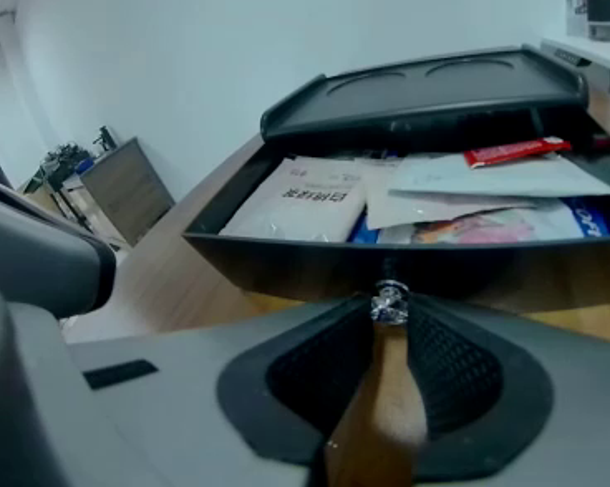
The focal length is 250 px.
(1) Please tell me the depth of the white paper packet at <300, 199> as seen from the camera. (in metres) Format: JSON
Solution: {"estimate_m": 0.162}
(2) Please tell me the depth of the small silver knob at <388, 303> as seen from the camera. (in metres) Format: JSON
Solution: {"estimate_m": 0.108}
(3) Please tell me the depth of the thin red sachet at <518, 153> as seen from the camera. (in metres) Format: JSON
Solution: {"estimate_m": 0.107}
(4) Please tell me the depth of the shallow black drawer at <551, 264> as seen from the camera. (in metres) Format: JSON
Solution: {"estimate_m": 0.076}
